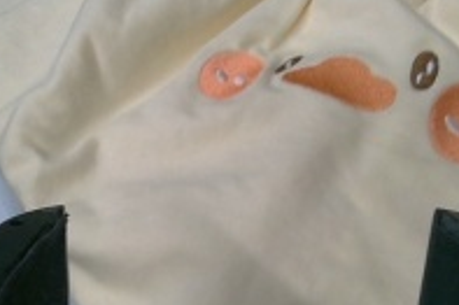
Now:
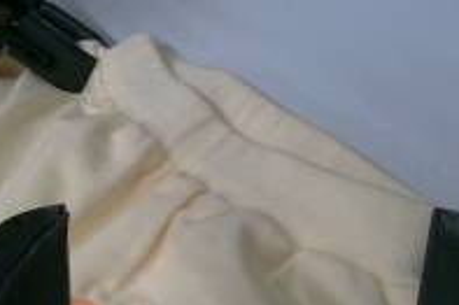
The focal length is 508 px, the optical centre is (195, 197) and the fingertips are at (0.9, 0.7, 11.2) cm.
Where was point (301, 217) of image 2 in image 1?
out of view
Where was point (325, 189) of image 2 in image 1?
out of view
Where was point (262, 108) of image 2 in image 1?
out of view
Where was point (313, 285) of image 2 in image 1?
[453, 12]
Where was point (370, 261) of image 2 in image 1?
out of view
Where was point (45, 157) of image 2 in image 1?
out of view
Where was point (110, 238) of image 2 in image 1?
[264, 8]
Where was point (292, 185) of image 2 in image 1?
out of view
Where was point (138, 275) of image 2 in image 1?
[289, 38]
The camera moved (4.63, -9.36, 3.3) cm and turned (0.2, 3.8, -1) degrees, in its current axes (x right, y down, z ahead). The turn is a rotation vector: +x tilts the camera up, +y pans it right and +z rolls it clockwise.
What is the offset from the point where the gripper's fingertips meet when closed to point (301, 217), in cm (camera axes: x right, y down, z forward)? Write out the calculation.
Same point in image 1: out of view, so can't triangulate
Depth by eye ≈ 17.4 cm
Right of the camera = (x − centre x) × depth / focal length = (301 − 195) × 17.4 / 508 = 3.6 cm
Down from the camera = (y − centre y) × depth / focal length = (217 − 197) × 17.4 / 508 = 0.7 cm
Offset = (right, down, depth) − fingertips = (3.6, 0.7, 17.4) − (0.9, 0.7, 11.2) = (2.7, 0.0, 6.2) cm
Between the fingers? no
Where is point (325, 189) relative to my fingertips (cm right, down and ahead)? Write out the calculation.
Same point in image 1: out of view, so can't triangulate
Depth by eye ≈ 17.3 cm
Right of the camera = (x − centre x) × depth / focal length = (325 − 195) × 17.3 / 508 = 4.4 cm
Down from the camera = (y − centre y) × depth / focal length = (189 − 197) × 17.3 / 508 = -0.3 cm
Offset = (right, down, depth) − fingertips = (4.4, -0.3, 17.3) − (0.9, 0.7, 11.2) = (3.5, -1.0, 6.1) cm
Between the fingers? no
